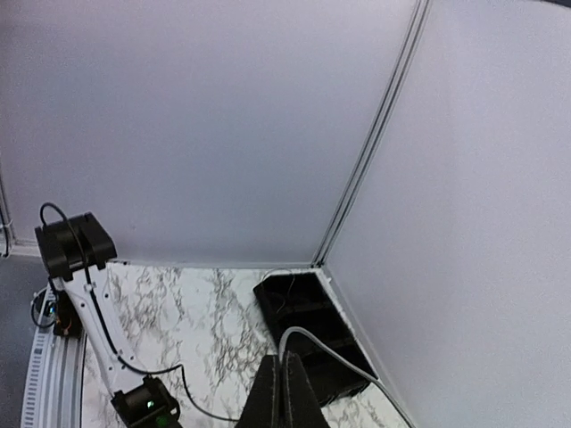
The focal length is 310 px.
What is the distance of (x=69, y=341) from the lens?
1.759 feet

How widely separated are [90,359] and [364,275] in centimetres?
75.3

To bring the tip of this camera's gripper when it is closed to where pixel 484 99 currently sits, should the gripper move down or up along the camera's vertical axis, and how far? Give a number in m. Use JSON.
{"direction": "up", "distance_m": 0.291}

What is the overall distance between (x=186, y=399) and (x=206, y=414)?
0.050 metres

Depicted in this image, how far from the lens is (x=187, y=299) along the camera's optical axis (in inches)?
29.94

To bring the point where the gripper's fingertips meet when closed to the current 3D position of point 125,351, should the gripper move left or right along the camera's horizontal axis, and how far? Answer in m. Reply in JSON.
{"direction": "left", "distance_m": 0.197}

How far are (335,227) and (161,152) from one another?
1.954ft

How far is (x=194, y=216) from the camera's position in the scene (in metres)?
0.849

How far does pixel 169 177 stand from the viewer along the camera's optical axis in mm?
762

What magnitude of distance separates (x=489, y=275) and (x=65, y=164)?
3.270 ft

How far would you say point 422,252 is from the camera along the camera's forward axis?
67.6 cm

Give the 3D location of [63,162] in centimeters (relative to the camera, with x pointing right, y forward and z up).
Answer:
(-54.1, 64.0, 12.3)

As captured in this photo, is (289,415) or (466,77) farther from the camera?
(466,77)

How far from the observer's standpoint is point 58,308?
22.37 inches

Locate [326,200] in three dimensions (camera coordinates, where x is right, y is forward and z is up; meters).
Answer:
(0.151, 0.960, 0.036)

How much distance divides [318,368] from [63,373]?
58.7 centimetres

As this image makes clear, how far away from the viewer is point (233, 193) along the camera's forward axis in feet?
2.778

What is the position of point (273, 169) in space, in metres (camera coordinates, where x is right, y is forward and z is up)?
(-0.013, 0.841, 0.115)

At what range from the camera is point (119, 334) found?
33.2cm

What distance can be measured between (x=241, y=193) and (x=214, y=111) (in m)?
0.249

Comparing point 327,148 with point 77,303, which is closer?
point 77,303

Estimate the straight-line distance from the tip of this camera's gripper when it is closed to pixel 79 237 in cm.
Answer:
35.0

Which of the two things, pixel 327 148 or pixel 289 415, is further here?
pixel 327 148

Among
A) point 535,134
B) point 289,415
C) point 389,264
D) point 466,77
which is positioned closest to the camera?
point 289,415

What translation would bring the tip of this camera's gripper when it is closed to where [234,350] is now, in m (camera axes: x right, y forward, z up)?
(-0.105, 0.577, -0.276)

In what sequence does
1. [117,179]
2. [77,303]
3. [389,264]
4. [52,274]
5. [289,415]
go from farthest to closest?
[389,264]
[117,179]
[77,303]
[52,274]
[289,415]

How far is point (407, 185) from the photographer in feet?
2.426
